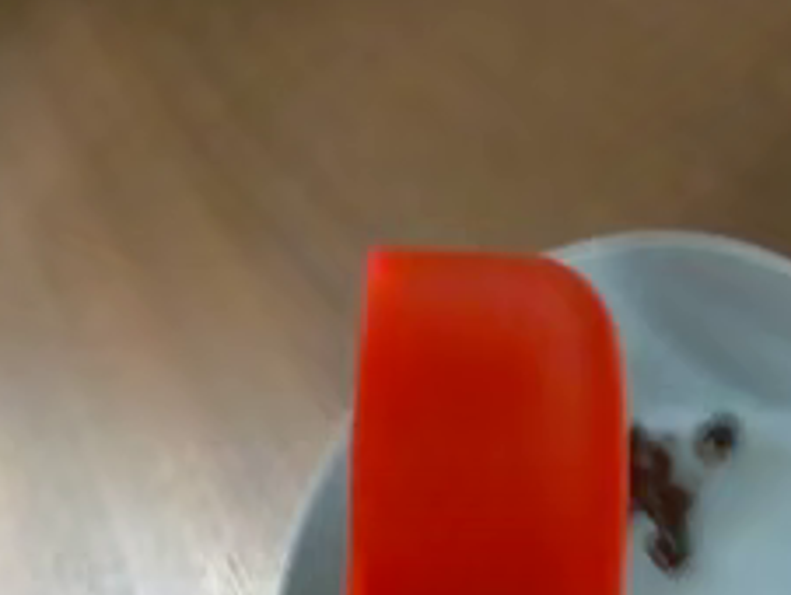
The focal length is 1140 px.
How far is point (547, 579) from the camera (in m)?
0.093
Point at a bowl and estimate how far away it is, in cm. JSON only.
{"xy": [754, 348], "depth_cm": 19.0}
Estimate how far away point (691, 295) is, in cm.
18.9
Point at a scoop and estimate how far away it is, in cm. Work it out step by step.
Position in the image: (488, 404)
Opposite edges: (351, 516), (623, 533)
Size in the image = √((623 - 351)² + (533 - 516)²) = 273 px
Actual size ≈ 2.3 cm
Depth = focal length × actual size / size in the image = 1140 × 2.3 / 273 = 9.6 cm
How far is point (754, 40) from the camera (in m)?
0.304
